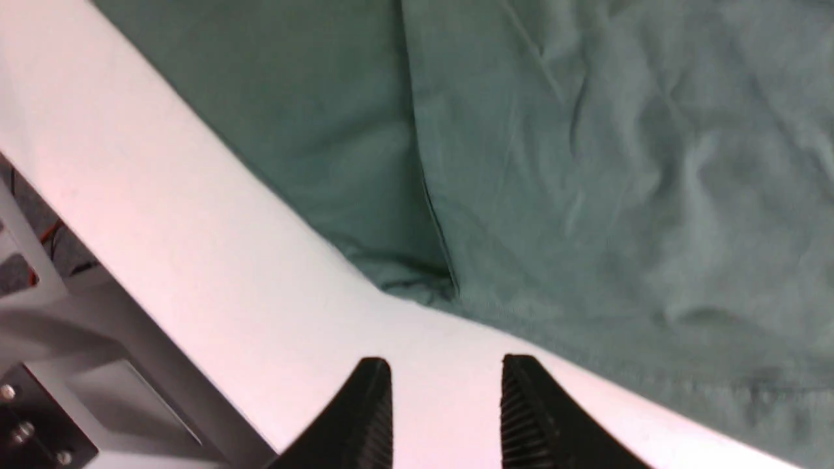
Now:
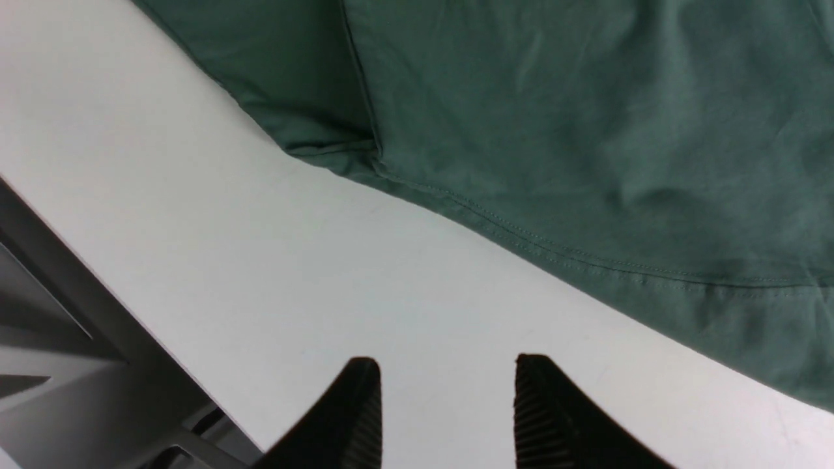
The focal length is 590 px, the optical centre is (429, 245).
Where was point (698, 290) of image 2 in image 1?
[744, 394]
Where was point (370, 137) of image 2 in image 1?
[447, 276]
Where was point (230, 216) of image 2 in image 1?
[338, 345]
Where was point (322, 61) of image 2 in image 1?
[408, 219]
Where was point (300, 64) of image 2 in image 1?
[391, 223]
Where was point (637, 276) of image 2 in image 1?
[687, 386]
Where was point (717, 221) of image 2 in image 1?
[754, 335]
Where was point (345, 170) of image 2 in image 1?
[428, 302]
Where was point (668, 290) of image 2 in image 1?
[717, 397]
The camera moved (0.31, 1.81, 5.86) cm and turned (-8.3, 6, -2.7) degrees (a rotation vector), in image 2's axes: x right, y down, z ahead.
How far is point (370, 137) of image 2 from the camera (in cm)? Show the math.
Match in image 1: (447, 276)
Lens distortion: small
Without the rotation = (447, 276) rotated by (8.3, -6, 2.7) degrees = (386, 190)
Disparity in y = 190 - 137 = 53 px
Pixels from centre = 190 - 245 = -55 px
Depth = (focal length * move down - pixels from centre * move ahead) / disparity = (590 * 1.81 - (-55) * 5.86) / 53 = (1067.9 - (-322.3)) / 53 = 1390.2 / 53 = 26.2 cm
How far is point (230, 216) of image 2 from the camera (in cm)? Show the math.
Match in image 1: (338, 345)
Lens distortion: small
Without the rotation = (338, 345) rotated by (8.3, -6, 2.7) degrees = (272, 254)
Disparity in x = 272 - 230 = 42 px
Pixels from centre = 272 - 429 = -157 px
Depth = (focal length * move right - pixels from centre * move ahead) / disparity = (590 * 0.31 - (-157) * 5.86) / 42 = (182.9 - (-920.02)) / 42 = 1102.92 / 42 = 26.3 cm
